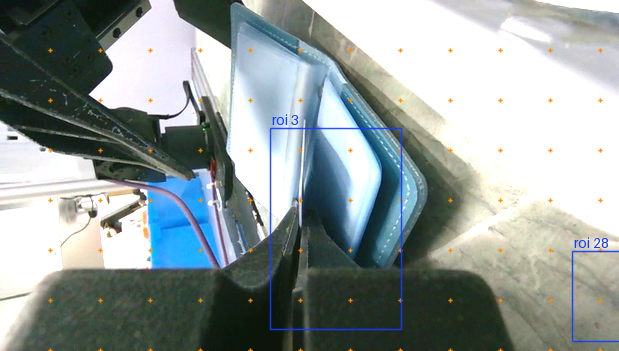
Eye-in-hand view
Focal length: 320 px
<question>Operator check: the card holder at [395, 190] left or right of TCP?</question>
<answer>right</answer>
